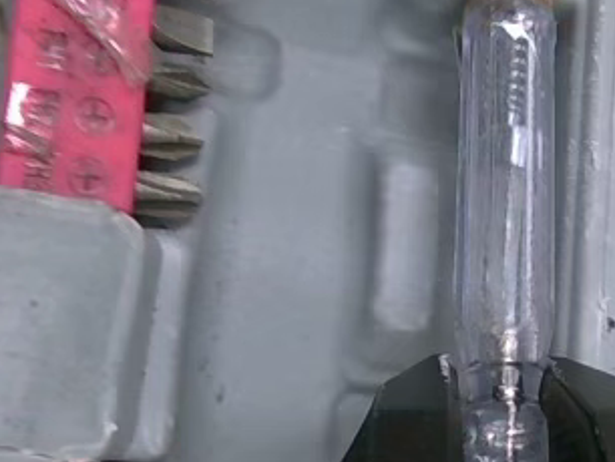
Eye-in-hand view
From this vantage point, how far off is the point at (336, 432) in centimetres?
10.8 centimetres

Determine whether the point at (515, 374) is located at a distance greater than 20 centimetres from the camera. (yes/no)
No

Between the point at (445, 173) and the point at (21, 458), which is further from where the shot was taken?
The point at (445, 173)

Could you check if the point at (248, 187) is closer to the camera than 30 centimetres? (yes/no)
Yes

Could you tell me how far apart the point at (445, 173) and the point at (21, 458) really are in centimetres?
6.8 centimetres

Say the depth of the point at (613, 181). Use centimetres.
11.3 centimetres

